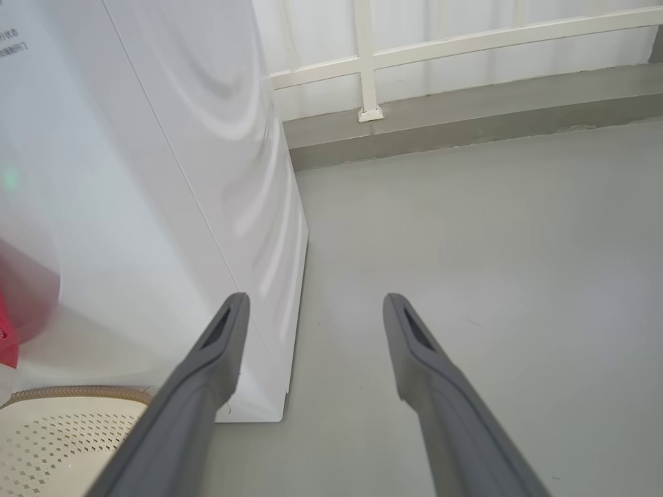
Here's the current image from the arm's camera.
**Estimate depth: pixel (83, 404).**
371 millimeters

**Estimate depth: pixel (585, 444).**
373 millimeters

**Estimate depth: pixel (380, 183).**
829 millimeters

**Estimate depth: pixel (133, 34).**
199 millimeters

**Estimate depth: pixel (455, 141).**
895 millimeters

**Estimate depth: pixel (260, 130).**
442 millimeters

